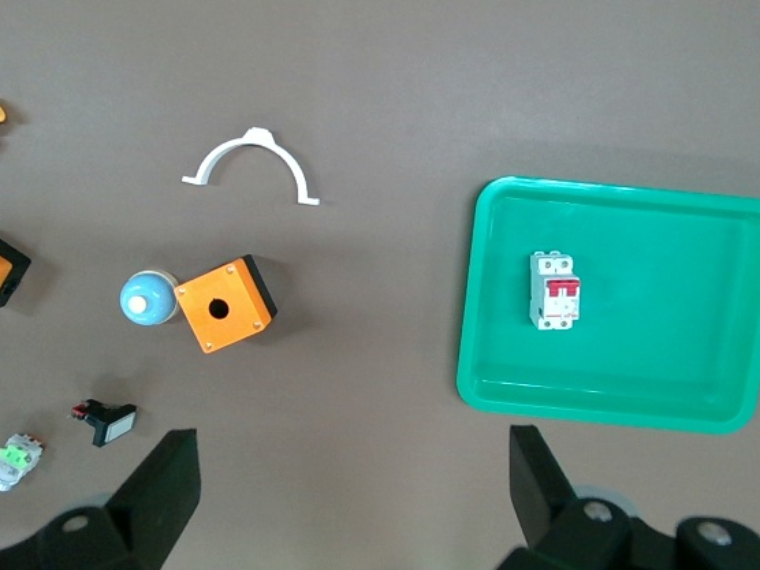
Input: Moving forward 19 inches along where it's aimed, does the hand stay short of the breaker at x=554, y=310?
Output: no
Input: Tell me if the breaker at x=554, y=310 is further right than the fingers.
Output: yes
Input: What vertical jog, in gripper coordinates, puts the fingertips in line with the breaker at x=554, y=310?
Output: 2.0 inches down
